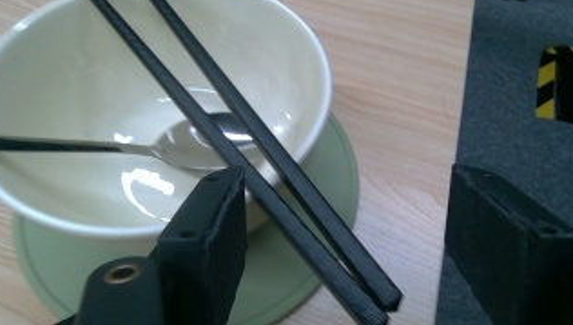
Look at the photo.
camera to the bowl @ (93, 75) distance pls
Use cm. 17.5 cm
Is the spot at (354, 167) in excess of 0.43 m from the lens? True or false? false
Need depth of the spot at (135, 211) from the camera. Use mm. 167 mm
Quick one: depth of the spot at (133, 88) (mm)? 189 mm
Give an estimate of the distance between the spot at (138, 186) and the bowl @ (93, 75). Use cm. 5.1 cm
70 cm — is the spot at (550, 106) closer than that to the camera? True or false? false
